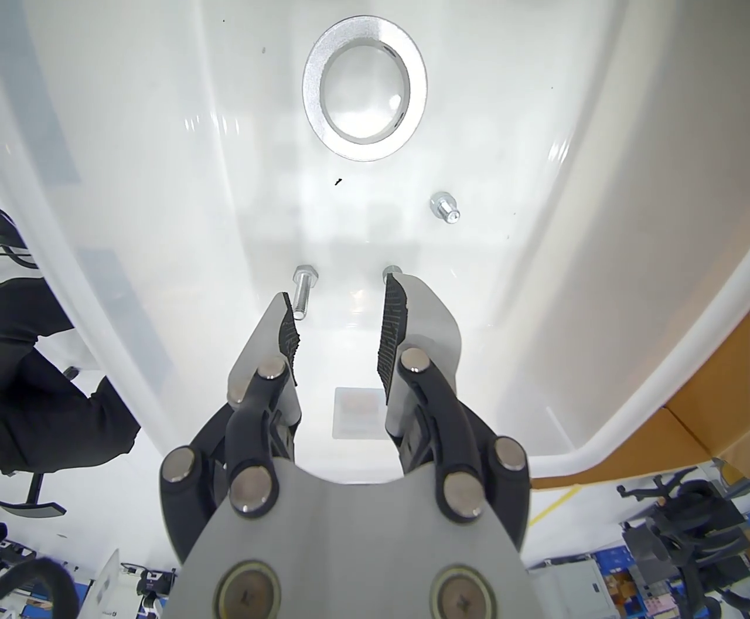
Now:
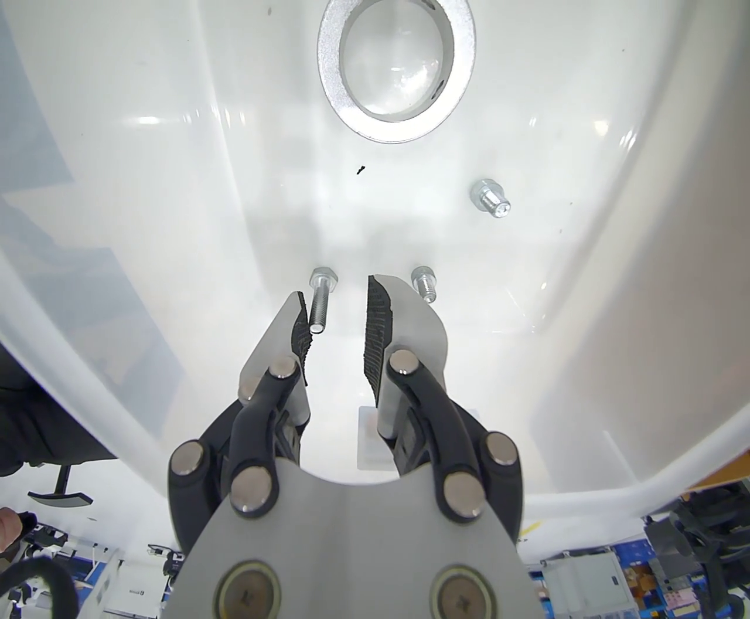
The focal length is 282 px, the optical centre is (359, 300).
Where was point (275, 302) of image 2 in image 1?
[261, 300]
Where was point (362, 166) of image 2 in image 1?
[339, 179]
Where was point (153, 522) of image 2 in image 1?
[127, 538]
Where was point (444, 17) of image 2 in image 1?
[402, 64]
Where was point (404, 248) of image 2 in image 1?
[375, 249]
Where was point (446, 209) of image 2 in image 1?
[411, 216]
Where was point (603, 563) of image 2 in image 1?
[584, 571]
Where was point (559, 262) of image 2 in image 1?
[509, 263]
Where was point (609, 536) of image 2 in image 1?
[588, 543]
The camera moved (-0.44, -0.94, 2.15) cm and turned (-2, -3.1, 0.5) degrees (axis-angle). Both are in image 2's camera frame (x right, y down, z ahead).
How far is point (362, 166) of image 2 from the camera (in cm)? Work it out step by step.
Match in image 1: (339, 179)
Lens distortion: small
Without the rotation = (339, 179) rotated by (2, 3.1, -0.5) degrees = (353, 168)
Shift in x = 353 - 362 = -9 px, too small to triangulate
Depth ≈ 11.9 cm
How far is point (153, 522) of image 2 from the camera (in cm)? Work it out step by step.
Match in image 1: (127, 538)
Lens distortion: too large to triangulate
Depth ≈ 280.1 cm
